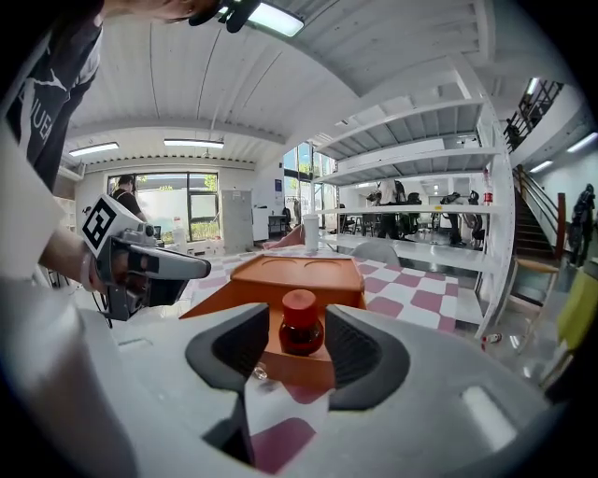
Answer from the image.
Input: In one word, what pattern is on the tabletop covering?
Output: Checkered
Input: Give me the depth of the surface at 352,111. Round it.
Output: Around 1.7 m.
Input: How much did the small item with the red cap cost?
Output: Can't tell from the photo
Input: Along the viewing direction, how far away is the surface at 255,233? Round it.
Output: I'd say 4.2 m.
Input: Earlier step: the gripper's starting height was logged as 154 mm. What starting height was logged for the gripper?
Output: 154 mm
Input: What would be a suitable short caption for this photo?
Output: Gripper reaching for a red-capped bottle
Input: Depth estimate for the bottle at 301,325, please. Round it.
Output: 0.1 m from the camera.
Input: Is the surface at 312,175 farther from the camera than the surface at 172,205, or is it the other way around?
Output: The surface at 172,205 is further.
